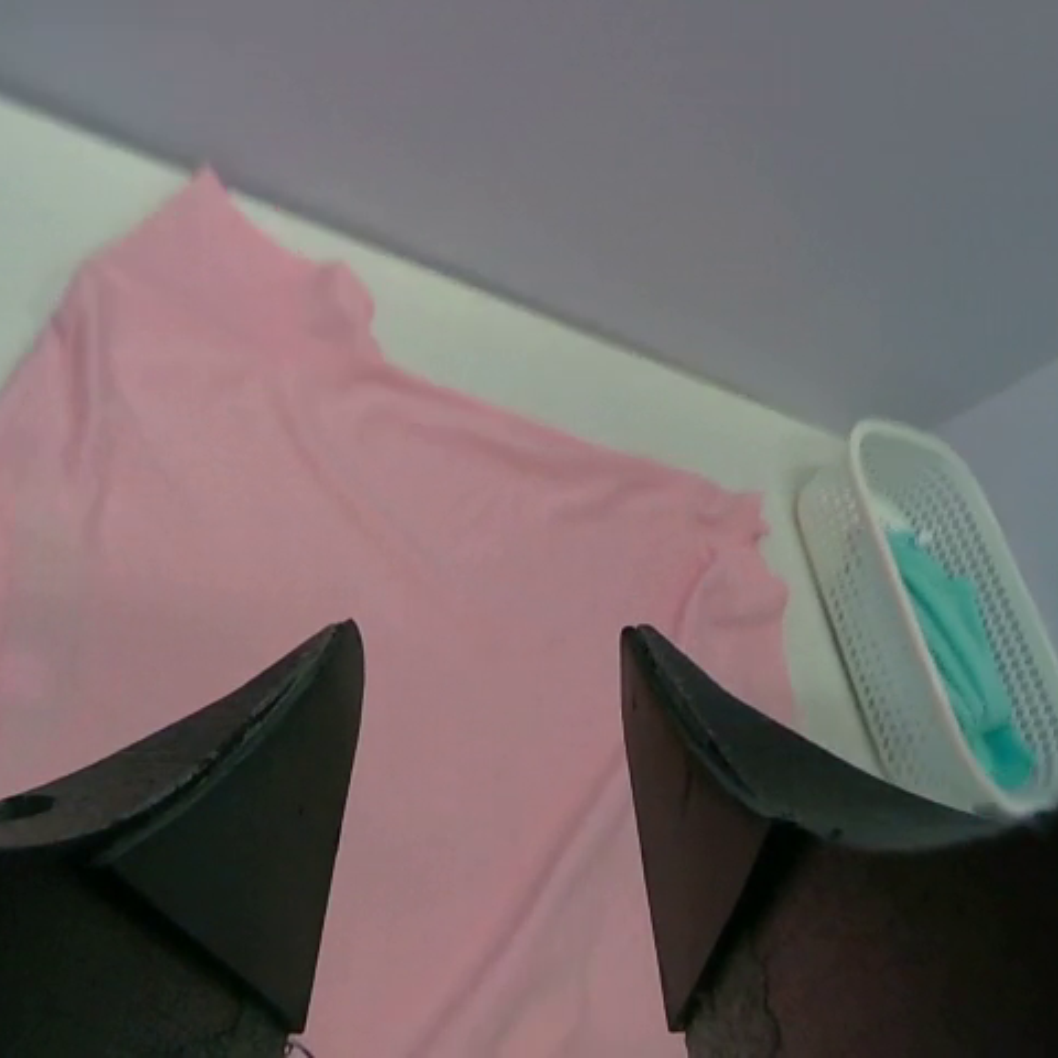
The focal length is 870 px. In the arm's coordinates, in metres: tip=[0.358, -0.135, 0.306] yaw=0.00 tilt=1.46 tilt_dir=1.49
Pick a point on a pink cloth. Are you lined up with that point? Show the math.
Pink cloth: at (206, 474)
Spot straight below the gripper: (96, 877)
Offset right in the picture ≈ 0.004 m
Offset up in the picture ≈ 0.205 m
Picture right, in the arm's axes = (cos(yaw), sin(yaw)) = (cos(0.00), sin(0.00)) = (1.000, 0.000)
Picture up, in the arm's axes = (-sin(yaw), cos(yaw)) = (0.000, 1.000)
Move = offset right × picture right + offset up × picture up = 0.004 × (1.000, 0.000) + 0.205 × (0.000, 1.000) = (0.004, 0.205) m
Goal = tip + move = (0.358, -0.135) + (0.004, 0.205) = (0.362, 0.070) m
Length of the move = √(0.004² + 0.205²) = 0.205 m
Lined up (within 0.02 m)? 0.205 ≥ 0.02, so no
